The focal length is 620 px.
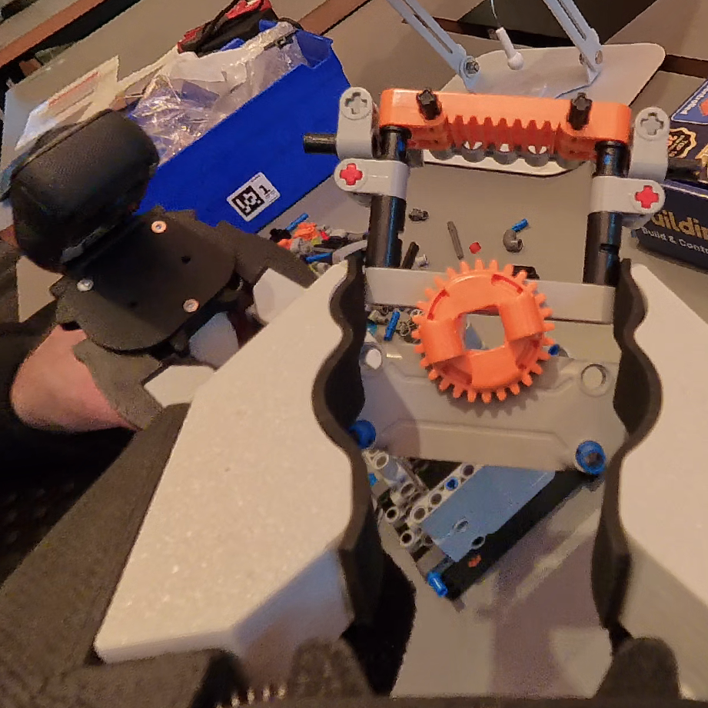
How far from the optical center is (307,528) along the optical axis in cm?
7.5

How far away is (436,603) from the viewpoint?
290 mm

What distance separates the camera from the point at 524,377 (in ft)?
0.41

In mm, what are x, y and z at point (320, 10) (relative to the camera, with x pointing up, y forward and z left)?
(507, 917, 42)

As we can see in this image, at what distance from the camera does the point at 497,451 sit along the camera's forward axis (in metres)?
0.13

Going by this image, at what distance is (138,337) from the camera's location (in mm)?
292

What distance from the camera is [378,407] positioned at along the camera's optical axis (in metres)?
0.14

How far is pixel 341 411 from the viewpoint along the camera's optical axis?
0.11m

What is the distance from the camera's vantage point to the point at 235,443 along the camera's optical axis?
8.9cm

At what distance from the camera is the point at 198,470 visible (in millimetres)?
86

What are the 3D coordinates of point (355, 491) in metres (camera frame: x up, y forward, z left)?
(-0.017, 0.079, -0.001)
